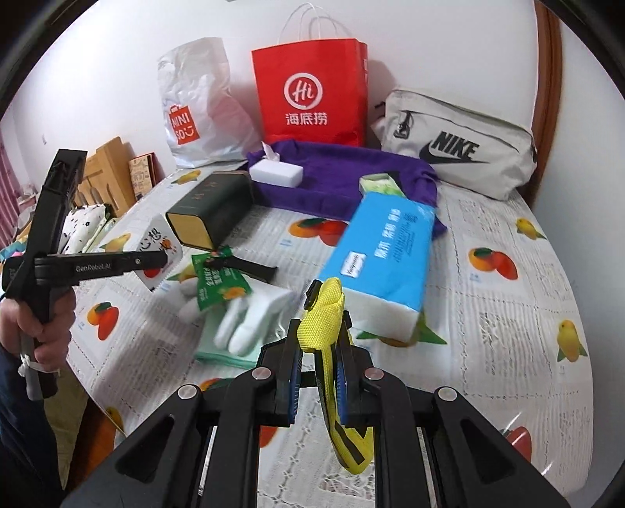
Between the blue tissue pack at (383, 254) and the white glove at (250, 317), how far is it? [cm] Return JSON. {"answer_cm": 13.0}
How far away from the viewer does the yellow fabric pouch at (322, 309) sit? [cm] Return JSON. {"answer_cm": 9.8}
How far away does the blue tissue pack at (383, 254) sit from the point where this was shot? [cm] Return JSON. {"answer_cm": 20.3}
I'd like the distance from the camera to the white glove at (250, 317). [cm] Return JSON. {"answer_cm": 20.7}
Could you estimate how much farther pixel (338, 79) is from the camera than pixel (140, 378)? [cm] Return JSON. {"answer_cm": 18.6}
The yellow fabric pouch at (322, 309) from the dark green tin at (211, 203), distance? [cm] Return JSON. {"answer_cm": 25.1}
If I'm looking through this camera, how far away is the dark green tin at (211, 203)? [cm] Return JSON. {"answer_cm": 28.2}
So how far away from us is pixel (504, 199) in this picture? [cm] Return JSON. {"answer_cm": 37.8}
